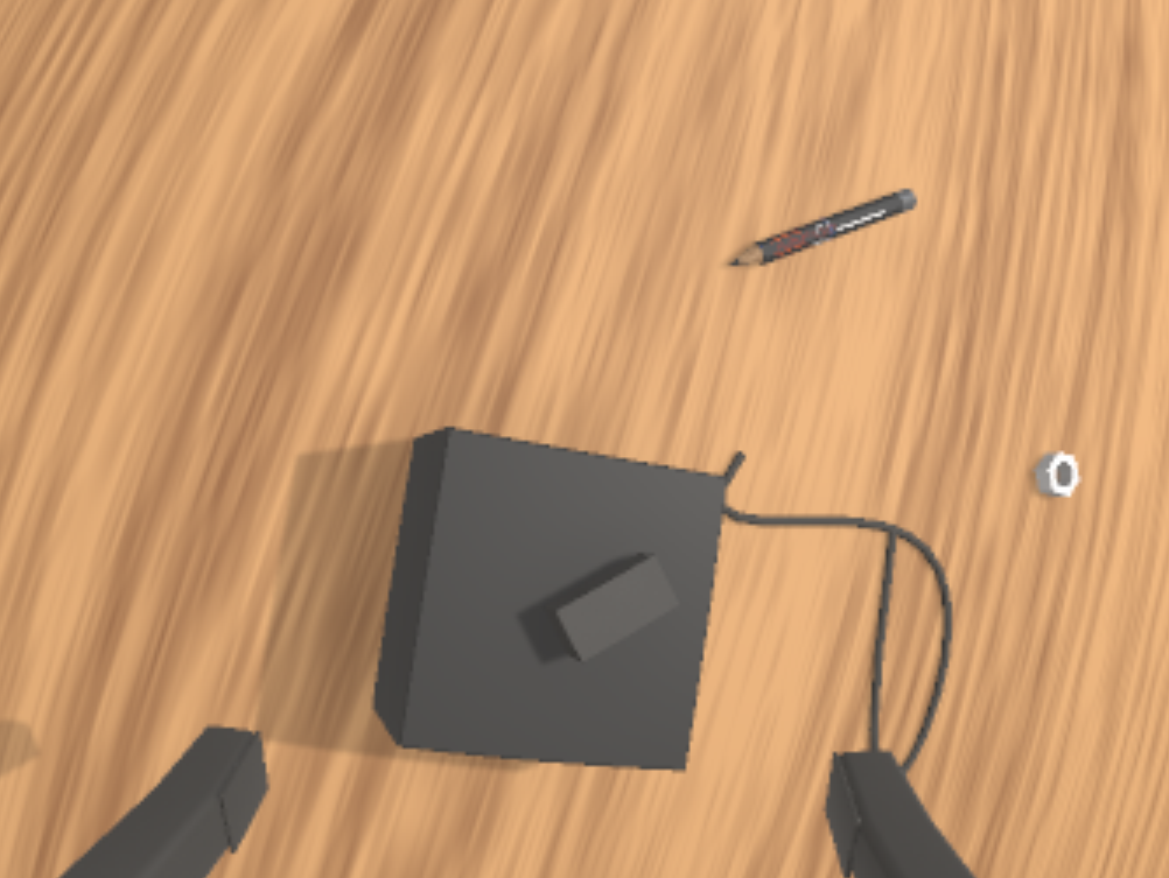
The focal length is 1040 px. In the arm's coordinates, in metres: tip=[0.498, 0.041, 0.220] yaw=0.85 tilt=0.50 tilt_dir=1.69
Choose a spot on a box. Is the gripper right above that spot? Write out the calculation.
Box: at (523, 557)
Where the gripper would land: (370, 621)
Error right in the picture ~ 0.039 m
Error up in the picture ~ 0.028 m
Picture right, in the arm's axes = (cos(yaw), sin(yaw)) = (cos(0.85), sin(0.85)) = (0.660, 0.751)
Picture up, in the arm's axes = (-sin(yaw), cos(yaw)) = (-0.751, 0.660)
Move = error right * picture right + error up * picture up = 0.039 * (0.660, 0.751) + 0.028 * (-0.751, 0.660) = (0.005, 0.048) m
Target = tip + move = (0.498, 0.041) + (0.005, 0.048) = (0.503, 0.089) m
Distance to move = sqrt(0.005**2 + 0.048**2) = 0.048 m
Lined up (within 0.02 m)? 0.048 >= 0.02, so no
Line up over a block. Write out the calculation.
Block: at (610, 606)
Where the gripper would land: (370, 621)
Error right in the picture ~ 0.063 m
Error up in the picture ~ 0.014 m
Picture right, in the arm's axes = (cos(yaw), sin(yaw)) = (cos(0.85), sin(0.85)) = (0.660, 0.751)
Picture up, in the arm's axes = (-sin(yaw), cos(yaw)) = (-0.751, 0.660)
Move = error right * picture right + error up * picture up = 0.063 * (0.660, 0.751) + 0.014 * (-0.751, 0.660) = (0.031, 0.057) m
Target = tip + move = (0.498, 0.041) + (0.031, 0.057) = (0.529, 0.098) m
Distance to move = sqrt(0.031**2 + 0.057**2) = 0.065 m
Lined up already (within 0.02 m)? 0.065 >= 0.02, so no
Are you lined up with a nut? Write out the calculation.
Nut: at (1062, 477)
Where the gripper would land: (370, 621)
Error right in the picture ~ 0.326 m
Error up in the picture ~ 0.056 m
Picture right, in the arm's axes = (cos(yaw), sin(yaw)) = (cos(0.85), sin(0.85)) = (0.660, 0.751)
Picture up, in the arm's axes = (-sin(yaw), cos(yaw)) = (-0.751, 0.660)
Move = error right * picture right + error up * picture up = 0.326 * (0.660, 0.751) + 0.056 * (-0.751, 0.660) = (0.173, 0.282) m
Target = tip + move = (0.498, 0.041) + (0.173, 0.282) = (0.671, 0.323) m
Distance to move = sqrt(0.173**2 + 0.282**2) = 0.331 m
Lined up (within 0.02 m)? 0.331 >= 0.02, so no
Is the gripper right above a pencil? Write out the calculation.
Pencil: at (827, 229)
Where the gripper would land: (370, 621)
Error right in the picture ~ 0.186 m
Error up in the picture ~ 0.163 m
Picture right, in the arm's axes = (cos(yaw), sin(yaw)) = (cos(0.85), sin(0.85)) = (0.660, 0.751)
Picture up, in the arm's axes = (-sin(yaw), cos(yaw)) = (-0.751, 0.660)
Move = error right * picture right + error up * picture up = 0.186 * (0.660, 0.751) + 0.163 * (-0.751, 0.660) = (0.000, 0.247) m
Target = tip + move = (0.498, 0.041) + (0.000, 0.247) = (0.498, 0.288) m
Distance to move = sqrt(0.000**2 + 0.247**2) = 0.247 m
Lined up (within 0.02 m)? 0.247 >= 0.02, so no
